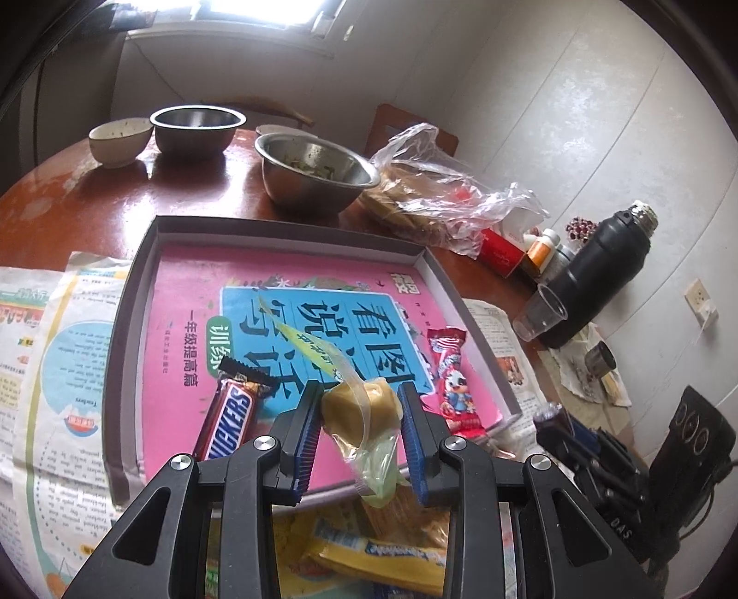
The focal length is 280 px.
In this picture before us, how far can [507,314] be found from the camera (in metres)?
0.412

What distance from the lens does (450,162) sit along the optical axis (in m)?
0.374

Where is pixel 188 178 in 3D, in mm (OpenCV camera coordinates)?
(-244, -192, 309)

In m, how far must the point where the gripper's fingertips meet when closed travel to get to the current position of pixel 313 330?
0.106

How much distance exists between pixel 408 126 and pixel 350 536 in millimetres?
1276

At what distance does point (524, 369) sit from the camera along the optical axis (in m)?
0.335

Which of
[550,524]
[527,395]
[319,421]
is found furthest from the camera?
[527,395]

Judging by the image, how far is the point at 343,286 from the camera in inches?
10.84

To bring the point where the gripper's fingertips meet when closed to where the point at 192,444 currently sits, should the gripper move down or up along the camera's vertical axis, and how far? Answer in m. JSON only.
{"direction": "down", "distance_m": 0.041}

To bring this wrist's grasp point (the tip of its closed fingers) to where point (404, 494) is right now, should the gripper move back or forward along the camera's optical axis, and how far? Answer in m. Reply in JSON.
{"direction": "forward", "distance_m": 0.027}

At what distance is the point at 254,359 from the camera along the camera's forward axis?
0.188 m

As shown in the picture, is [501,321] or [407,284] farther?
[501,321]

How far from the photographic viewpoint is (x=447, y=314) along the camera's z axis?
1.013ft

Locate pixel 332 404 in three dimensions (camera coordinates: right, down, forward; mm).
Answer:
(-12, 36, 110)

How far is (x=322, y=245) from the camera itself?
0.936 feet

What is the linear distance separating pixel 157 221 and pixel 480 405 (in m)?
0.338

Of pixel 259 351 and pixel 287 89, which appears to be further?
pixel 287 89

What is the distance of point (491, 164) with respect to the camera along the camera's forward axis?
0.959 m

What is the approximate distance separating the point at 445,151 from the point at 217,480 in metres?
1.379

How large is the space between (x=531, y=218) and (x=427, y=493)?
20.95 inches

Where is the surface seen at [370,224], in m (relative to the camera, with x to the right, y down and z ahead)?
(0.011, -0.136, 0.410)

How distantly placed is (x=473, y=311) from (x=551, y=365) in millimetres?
178

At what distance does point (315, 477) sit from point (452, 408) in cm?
11.3

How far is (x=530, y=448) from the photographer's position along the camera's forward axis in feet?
0.827

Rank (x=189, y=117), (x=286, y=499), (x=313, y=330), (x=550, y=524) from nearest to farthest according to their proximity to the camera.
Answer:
(x=550, y=524)
(x=286, y=499)
(x=313, y=330)
(x=189, y=117)

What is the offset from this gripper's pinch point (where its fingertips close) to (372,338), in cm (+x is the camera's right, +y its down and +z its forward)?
(0.8, -1.5, 11.8)

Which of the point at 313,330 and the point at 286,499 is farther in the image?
the point at 313,330
